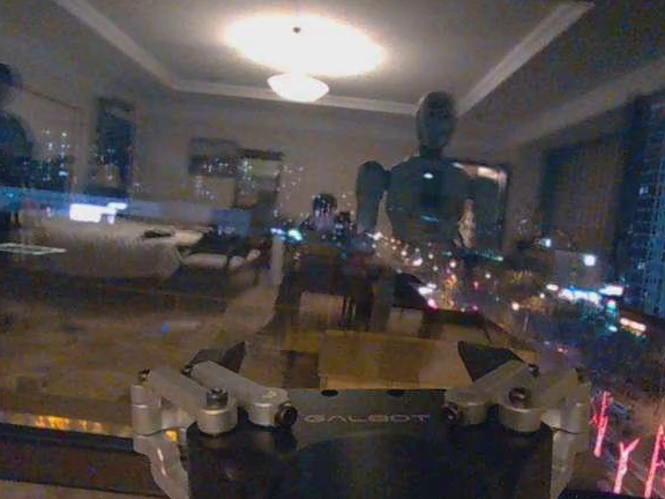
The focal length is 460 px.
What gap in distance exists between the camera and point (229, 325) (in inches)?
30.73

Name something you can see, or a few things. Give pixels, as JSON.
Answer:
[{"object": "glowing round ceiling lamp", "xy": [299, 83]}]

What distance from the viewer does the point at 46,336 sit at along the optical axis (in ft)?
2.54

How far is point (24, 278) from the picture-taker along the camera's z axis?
0.76 meters

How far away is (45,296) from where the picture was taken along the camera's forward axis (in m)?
0.77
